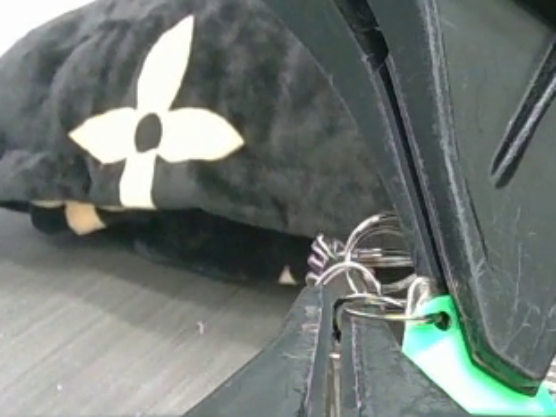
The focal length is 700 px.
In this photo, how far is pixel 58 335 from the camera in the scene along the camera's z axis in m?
0.52

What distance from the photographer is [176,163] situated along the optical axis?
1.572 feet

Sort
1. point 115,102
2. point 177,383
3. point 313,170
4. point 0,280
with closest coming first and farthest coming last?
1. point 313,170
2. point 177,383
3. point 115,102
4. point 0,280

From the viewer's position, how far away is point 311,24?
0.16 meters

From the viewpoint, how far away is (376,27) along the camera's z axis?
0.15m

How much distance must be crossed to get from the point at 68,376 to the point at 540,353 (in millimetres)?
420

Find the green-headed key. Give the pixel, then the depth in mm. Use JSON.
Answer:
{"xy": [460, 369], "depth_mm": 118}

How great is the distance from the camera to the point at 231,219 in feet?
1.63

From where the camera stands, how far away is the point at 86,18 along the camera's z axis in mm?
553

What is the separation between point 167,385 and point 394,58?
0.37m

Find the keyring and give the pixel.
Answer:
(370,262)

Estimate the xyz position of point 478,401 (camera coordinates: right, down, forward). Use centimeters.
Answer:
(3.4, 3.2, 11.5)

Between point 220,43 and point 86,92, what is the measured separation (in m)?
0.11

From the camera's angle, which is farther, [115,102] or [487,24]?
[115,102]

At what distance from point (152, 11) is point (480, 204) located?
0.44 m

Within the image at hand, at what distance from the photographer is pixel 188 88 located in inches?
19.05

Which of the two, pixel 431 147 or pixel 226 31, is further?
pixel 226 31

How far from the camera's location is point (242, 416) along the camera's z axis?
0.08 metres

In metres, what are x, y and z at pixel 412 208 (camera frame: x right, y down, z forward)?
(0.026, 0.000, 0.136)
